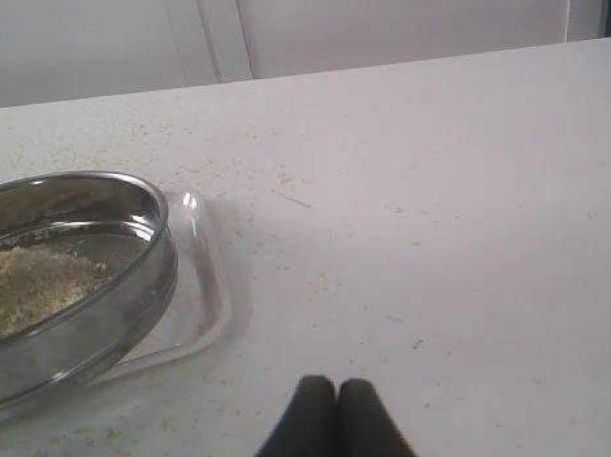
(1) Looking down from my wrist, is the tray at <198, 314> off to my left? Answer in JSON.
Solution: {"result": true}
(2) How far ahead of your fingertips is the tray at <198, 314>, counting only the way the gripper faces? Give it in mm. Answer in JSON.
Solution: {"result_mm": 259}
